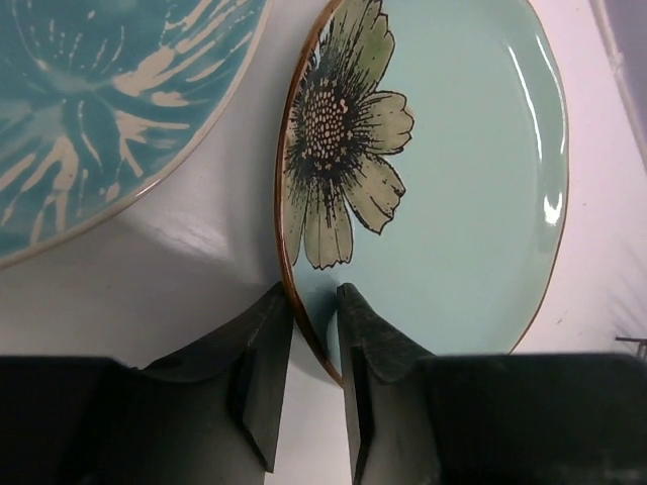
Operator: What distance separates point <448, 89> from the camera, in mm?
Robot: Maybe 195 mm.
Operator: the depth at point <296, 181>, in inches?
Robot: Somewhere near 5.8 in.
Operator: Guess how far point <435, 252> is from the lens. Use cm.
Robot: I'd say 19.9 cm.
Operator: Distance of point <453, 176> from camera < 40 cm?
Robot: yes
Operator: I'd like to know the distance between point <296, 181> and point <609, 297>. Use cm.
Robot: It comes to 33.9 cm.
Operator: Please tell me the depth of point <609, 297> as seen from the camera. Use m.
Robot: Roughly 0.349 m from the viewpoint.
